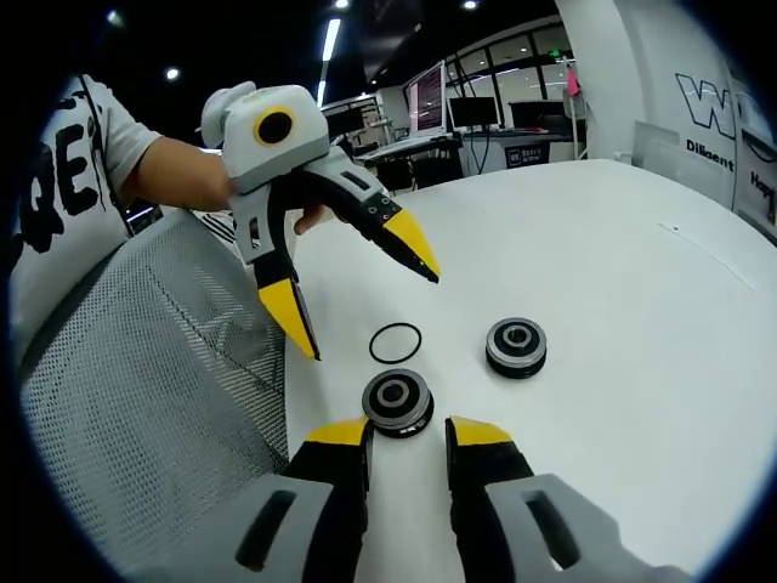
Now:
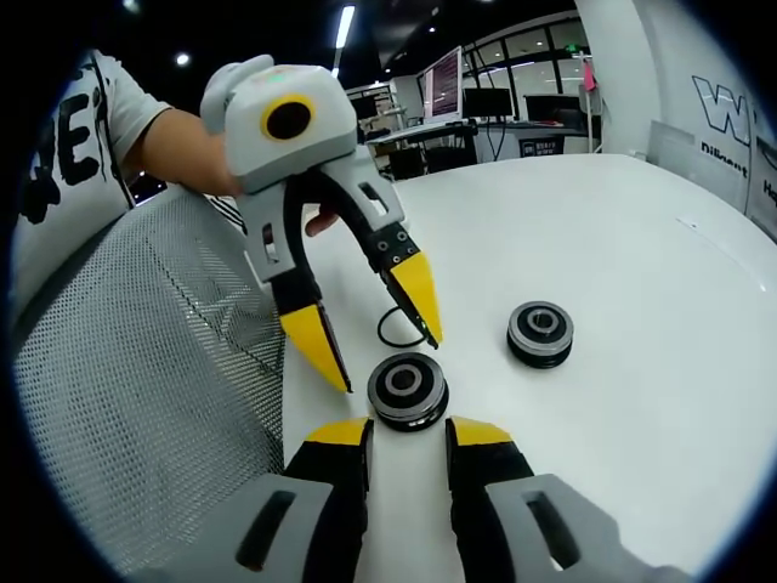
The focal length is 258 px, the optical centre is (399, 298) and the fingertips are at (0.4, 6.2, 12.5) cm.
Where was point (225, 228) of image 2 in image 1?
[221, 252]
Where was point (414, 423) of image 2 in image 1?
[404, 430]
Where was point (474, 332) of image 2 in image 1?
[455, 347]
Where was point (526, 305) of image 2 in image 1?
[502, 322]
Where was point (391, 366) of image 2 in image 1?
[382, 381]
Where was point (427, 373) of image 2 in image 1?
[414, 387]
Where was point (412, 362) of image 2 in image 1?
[400, 377]
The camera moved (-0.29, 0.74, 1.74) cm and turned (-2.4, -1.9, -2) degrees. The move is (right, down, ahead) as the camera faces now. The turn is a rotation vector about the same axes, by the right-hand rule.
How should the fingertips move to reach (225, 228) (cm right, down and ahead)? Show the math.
Same point in image 1: (221, 252)
Lens distortion: too large to triangulate
Estimated depth ≈ 23.5 cm
Right of the camera ≈ -19.7 cm
Down from the camera ≈ -7.9 cm
From the fingertips = (right, down, depth) - fingertips = (-19.7, -7.9, 23.5) - (0.4, 6.2, 12.5) = (-20.1, -14.1, 11.0) cm
Is that point where the fingertips would close? no
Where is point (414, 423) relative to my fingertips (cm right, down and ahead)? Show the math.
Same point in image 1: (404, 430)
Lens distortion: small
Corrected for the turn = (404, 430) rotated by (2.4, 1.9, 2) degrees = (408, 417)
Parallax in x = 408 - 414 = -6 px, too small to triangulate
Estimated depth ≈ 11.8 cm
Right of the camera ≈ 0.7 cm
Down from the camera ≈ 6.3 cm
From the fingertips = (right, down, depth) - fingertips = (0.7, 6.3, 11.8) - (0.4, 6.2, 12.5) = (0.3, 0.1, -0.7) cm
Is that point where the fingertips would close? yes
